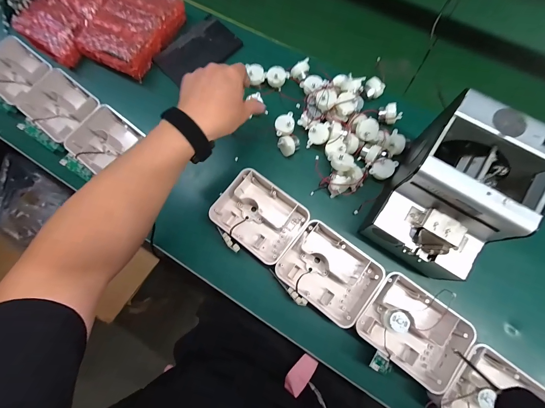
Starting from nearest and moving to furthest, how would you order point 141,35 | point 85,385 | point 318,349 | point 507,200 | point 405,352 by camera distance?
1. point 507,200
2. point 405,352
3. point 318,349
4. point 141,35
5. point 85,385

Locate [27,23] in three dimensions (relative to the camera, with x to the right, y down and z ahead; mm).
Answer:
(-460, -340, 494)

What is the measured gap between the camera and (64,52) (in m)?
0.49

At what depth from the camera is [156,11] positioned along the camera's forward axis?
486mm

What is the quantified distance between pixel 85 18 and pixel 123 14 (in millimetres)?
77

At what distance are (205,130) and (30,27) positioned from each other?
48.4 cm

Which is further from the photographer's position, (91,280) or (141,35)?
(141,35)

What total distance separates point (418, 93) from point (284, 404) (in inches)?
22.57

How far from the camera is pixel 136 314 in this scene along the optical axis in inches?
34.07

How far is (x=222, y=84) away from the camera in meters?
0.31

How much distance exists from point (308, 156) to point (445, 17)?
16.56 inches

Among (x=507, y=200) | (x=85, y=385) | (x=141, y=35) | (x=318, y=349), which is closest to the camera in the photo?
(x=507, y=200)

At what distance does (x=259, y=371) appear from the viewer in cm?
42.0

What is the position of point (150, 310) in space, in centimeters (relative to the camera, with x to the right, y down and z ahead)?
(-41.2, 36.0, 89.2)

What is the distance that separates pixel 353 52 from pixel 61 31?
0.62m

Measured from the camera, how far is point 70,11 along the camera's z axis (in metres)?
0.49

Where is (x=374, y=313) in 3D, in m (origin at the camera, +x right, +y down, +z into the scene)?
(0.144, 0.154, 0.371)

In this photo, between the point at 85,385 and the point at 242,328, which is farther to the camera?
the point at 85,385

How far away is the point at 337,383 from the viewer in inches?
17.38

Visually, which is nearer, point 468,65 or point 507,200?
point 507,200

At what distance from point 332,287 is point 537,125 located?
12.09 inches

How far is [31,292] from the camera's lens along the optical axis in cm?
25.3

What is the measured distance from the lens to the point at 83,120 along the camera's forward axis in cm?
43.9
